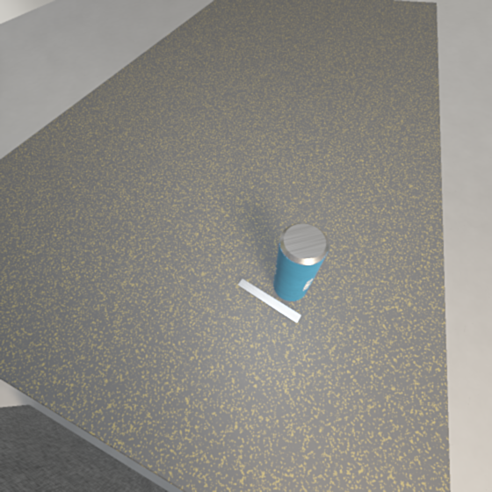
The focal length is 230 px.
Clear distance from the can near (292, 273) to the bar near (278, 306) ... 6 millimeters
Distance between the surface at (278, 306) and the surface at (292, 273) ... 98 millimeters
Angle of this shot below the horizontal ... 59 deg
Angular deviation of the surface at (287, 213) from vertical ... 90 deg
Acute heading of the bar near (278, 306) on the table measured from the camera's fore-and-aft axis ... 51 deg
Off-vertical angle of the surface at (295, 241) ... 90 deg
